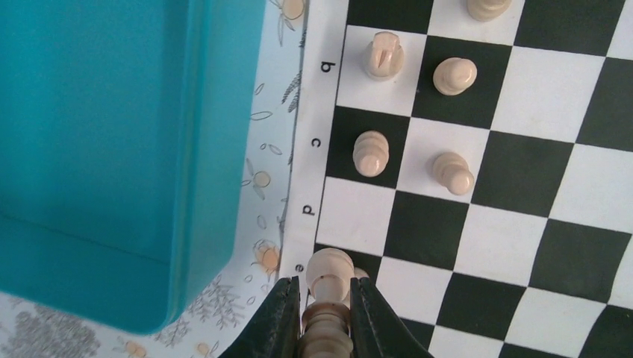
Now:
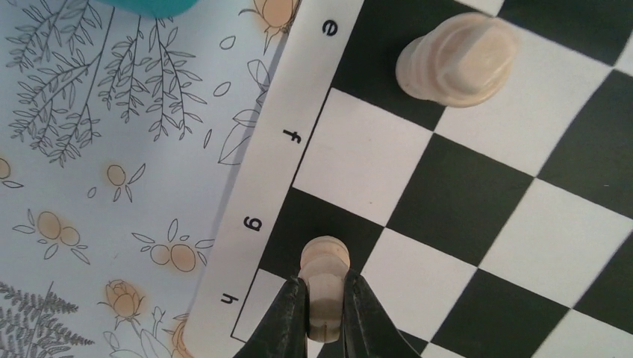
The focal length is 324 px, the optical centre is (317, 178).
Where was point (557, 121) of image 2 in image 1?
[436, 296]
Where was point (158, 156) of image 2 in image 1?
[224, 337]
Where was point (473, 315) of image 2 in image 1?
out of view
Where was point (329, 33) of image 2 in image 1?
[299, 270]
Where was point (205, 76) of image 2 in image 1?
[240, 295]
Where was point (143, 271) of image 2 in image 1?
out of view
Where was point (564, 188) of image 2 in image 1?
[454, 328]
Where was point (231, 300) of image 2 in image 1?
out of view
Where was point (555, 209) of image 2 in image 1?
[453, 340]
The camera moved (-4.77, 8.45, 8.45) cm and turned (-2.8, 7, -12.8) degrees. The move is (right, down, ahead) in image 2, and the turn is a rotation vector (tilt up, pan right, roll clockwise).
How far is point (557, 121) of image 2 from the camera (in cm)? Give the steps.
In image 1: (436, 296)
Lens distortion: small
With the camera's turn undone = (436, 296) rotated by (2.8, -7, 12.8) degrees = (366, 293)
Parallax in x = 366 - 557 = -191 px
Pixels from centre = 366 - 317 = 49 px
Depth = (focal length * move right - pixels from centre * move ahead) / parallax = (324 * (-4.77) - 49 * 8.45) / (-191) = (-1545.48 - 414.05) / (-191) = -1959.53 / (-191) = 10.3 cm
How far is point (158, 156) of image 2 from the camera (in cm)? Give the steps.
In image 1: (224, 337)
Lens distortion: small
With the camera's turn undone = (224, 337) rotated by (2.8, -7, 12.8) degrees = (149, 296)
Parallax in y = 296 - 156 = 140 px
Pixels from centre = 296 - 178 = 118 px
Depth = (focal length * move down - pixels from centre * move ahead) / parallax = (324 * 8.45 - 118 * 8.45) / 140 = (2737.8 - 997.1) / 140 = 1740.7 / 140 = 12.4 cm
